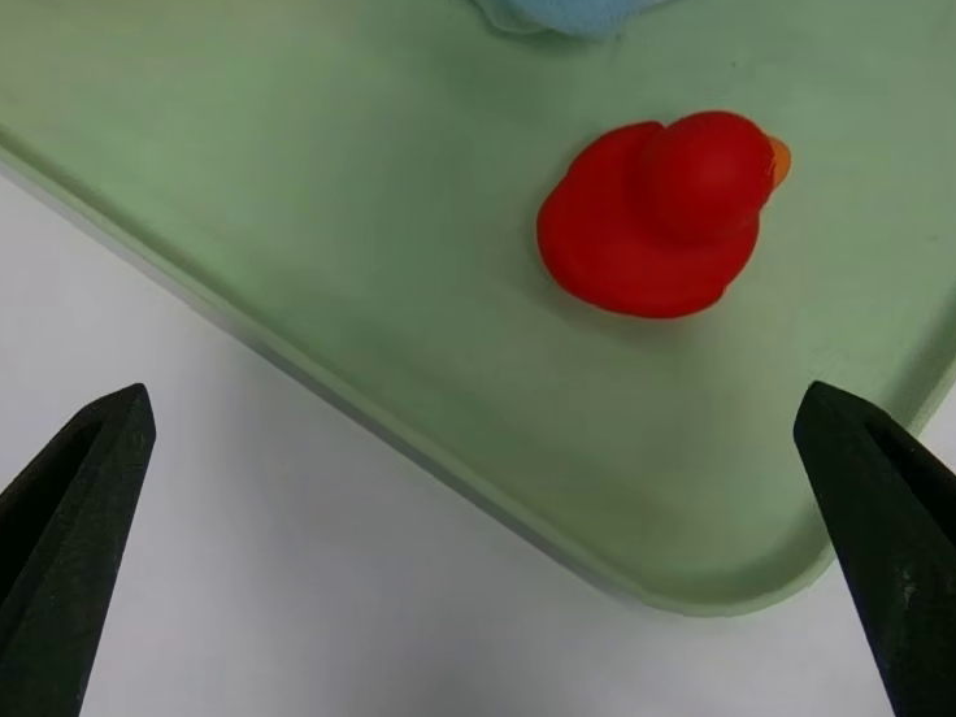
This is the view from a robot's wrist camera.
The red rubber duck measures 0.045 meters across.
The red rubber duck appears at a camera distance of 0.180 meters.
